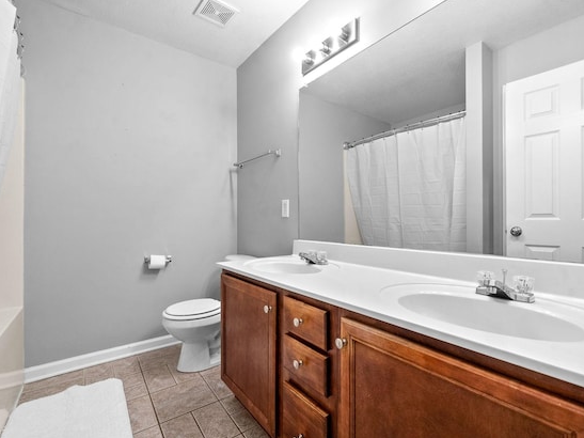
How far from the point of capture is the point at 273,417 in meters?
1.18

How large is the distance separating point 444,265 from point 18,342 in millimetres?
2298

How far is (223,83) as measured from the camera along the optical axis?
8.57 feet

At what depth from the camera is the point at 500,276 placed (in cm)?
98

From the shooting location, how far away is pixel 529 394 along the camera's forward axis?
0.50 m

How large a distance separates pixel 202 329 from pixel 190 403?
40 cm

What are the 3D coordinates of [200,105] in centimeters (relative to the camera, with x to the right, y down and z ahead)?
(-77, -97, 248)

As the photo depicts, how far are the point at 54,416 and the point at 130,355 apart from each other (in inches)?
27.0

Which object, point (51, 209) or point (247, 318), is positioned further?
point (51, 209)

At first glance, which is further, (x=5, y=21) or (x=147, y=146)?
(x=147, y=146)

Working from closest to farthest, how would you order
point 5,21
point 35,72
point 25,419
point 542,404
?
point 542,404, point 5,21, point 25,419, point 35,72

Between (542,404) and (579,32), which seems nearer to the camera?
(542,404)

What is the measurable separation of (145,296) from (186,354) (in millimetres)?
594

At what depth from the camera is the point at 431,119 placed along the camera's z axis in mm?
1205

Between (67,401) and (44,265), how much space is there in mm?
833

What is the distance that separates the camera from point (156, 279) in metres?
2.30

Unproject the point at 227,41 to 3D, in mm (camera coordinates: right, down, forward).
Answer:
(-496, -1394, 2279)

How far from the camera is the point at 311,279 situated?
3.91 feet

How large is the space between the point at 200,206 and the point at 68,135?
979 mm

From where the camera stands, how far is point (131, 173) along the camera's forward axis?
7.25 feet

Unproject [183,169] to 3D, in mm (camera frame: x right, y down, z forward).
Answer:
(-887, -408, 2408)

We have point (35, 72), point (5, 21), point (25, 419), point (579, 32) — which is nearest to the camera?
point (579, 32)

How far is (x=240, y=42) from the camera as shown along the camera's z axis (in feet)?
7.52
